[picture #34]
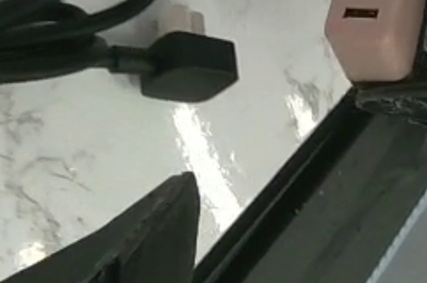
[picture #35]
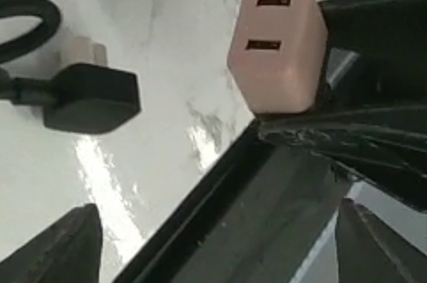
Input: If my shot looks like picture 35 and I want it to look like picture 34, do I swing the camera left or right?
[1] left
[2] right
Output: 1
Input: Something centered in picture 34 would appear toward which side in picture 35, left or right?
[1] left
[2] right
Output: 1
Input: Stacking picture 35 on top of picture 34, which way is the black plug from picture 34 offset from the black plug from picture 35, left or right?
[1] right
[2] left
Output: 1
